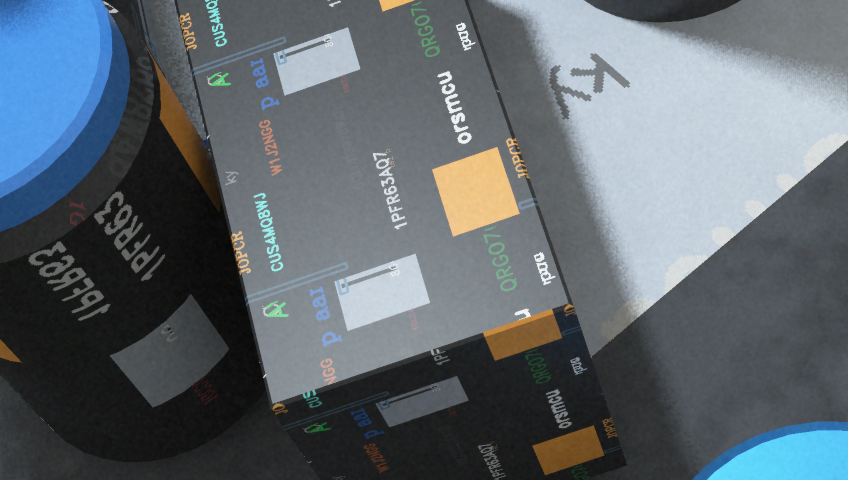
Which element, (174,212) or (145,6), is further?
(145,6)

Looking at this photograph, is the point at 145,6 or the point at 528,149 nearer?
the point at 528,149

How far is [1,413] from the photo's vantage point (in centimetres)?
53.6

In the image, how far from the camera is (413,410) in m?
0.43

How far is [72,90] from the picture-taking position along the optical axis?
409mm

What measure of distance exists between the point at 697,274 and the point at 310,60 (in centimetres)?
12.5

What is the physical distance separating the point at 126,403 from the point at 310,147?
0.286 feet

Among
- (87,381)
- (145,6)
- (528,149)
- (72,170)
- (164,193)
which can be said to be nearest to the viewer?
(72,170)

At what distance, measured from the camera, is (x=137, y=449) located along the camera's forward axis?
50.3cm

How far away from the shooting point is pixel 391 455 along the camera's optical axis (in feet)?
1.47

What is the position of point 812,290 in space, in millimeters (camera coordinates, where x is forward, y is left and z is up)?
(499, -102, -13)

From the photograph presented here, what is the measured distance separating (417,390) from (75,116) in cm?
9.6

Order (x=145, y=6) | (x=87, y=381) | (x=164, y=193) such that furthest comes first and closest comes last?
(x=145, y=6), (x=87, y=381), (x=164, y=193)

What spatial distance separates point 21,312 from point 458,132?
0.11 meters

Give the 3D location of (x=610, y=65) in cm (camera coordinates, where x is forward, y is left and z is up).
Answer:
(54.7, -5.4, 5.0)

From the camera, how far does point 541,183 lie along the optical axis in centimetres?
53.3

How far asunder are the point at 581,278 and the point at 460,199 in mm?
96

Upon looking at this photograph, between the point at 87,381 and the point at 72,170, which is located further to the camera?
the point at 87,381

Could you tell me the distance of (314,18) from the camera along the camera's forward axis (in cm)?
46.3

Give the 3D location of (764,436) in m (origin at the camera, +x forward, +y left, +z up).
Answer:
(0.447, -0.080, -0.046)

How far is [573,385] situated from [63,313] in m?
0.12

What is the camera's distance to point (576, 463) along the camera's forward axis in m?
0.48

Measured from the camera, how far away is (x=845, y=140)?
1.699 feet
